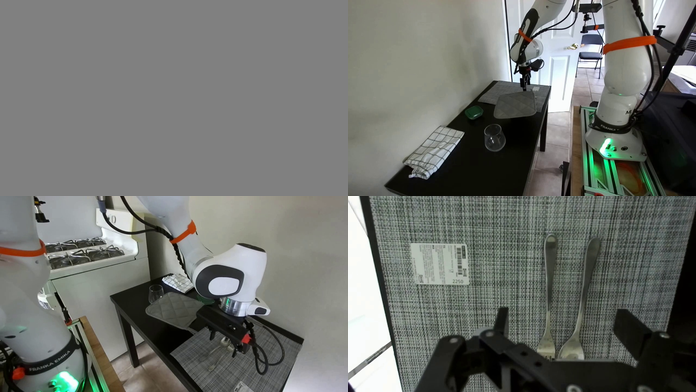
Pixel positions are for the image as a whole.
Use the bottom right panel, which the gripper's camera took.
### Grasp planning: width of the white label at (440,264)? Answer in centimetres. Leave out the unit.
6.1

